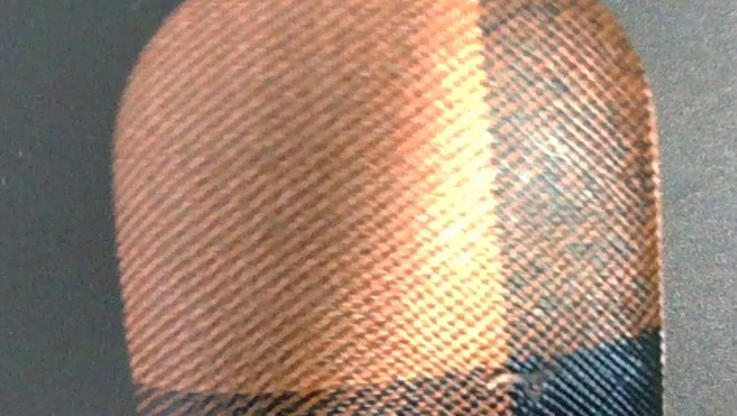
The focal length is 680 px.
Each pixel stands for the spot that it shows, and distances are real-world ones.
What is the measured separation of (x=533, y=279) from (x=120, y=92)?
0.072 m

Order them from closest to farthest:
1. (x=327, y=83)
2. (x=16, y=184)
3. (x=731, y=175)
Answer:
1. (x=327, y=83)
2. (x=731, y=175)
3. (x=16, y=184)

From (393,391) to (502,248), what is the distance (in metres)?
0.017

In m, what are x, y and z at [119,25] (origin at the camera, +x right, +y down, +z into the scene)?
(-0.037, -0.027, 0.105)

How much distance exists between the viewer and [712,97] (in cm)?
9.1

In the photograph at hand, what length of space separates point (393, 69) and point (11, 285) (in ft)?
0.280

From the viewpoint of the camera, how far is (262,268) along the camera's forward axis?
6.3cm

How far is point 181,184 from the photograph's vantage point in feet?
0.219

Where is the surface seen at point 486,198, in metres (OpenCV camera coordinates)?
(0.011, -0.001, 0.063)

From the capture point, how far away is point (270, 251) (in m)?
0.063

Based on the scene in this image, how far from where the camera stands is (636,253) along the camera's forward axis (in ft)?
0.224

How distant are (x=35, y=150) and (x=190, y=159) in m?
0.057

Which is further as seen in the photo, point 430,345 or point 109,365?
point 109,365

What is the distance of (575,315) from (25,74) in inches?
3.55

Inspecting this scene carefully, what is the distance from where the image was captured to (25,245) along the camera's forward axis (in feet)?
0.376

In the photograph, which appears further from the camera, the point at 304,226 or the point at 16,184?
the point at 16,184

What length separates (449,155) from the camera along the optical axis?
2.46 inches

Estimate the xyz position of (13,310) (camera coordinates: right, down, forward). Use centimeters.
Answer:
(-5.8, 1.7, 11.7)

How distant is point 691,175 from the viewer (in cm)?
9.4

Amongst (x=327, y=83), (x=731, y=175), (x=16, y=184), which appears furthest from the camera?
(x=16, y=184)

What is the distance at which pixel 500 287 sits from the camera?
0.208ft

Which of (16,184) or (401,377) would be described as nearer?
(401,377)
